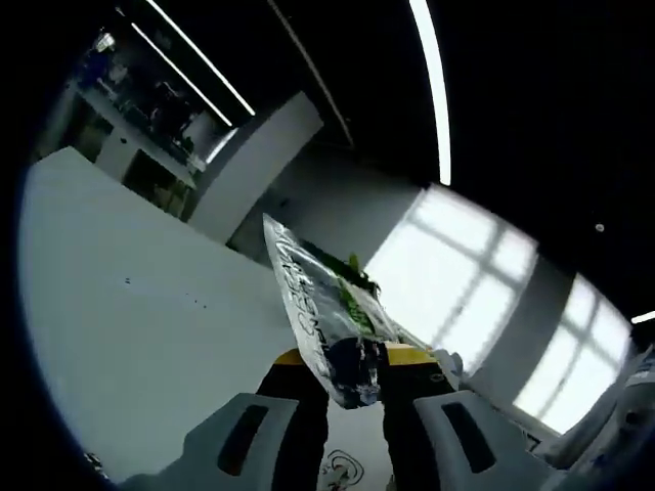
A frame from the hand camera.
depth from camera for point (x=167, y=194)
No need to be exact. 6 feet
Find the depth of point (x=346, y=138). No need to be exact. 10 feet
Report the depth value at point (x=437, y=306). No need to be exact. 7 feet
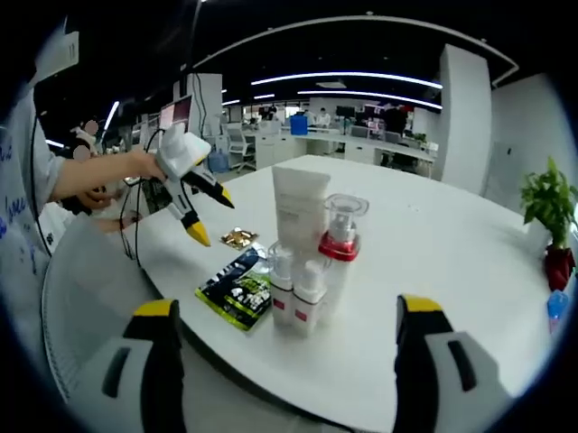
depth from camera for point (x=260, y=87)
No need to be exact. 15 feet
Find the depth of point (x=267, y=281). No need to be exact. 1 foot
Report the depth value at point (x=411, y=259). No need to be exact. 1 foot
